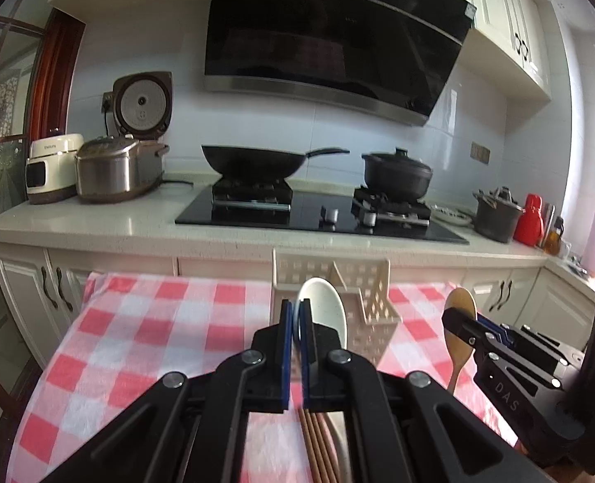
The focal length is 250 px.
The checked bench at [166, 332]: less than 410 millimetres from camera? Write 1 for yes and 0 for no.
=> 1
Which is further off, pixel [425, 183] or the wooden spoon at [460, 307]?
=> pixel [425, 183]
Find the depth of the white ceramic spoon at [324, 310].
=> 153 millimetres
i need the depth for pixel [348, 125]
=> 970 millimetres
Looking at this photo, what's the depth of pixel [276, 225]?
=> 549 millimetres
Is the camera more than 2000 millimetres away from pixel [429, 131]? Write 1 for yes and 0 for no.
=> 0
